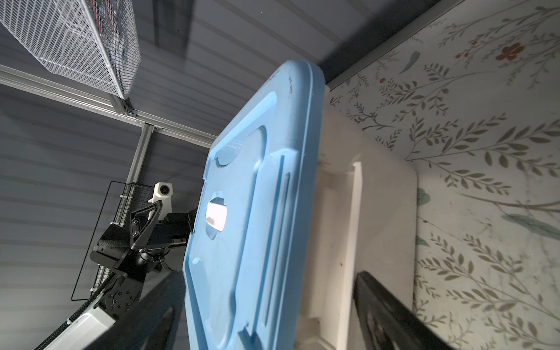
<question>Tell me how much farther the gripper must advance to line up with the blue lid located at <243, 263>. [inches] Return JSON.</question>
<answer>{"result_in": 0.9}</answer>
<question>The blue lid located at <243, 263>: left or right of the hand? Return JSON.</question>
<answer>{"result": "left"}</answer>
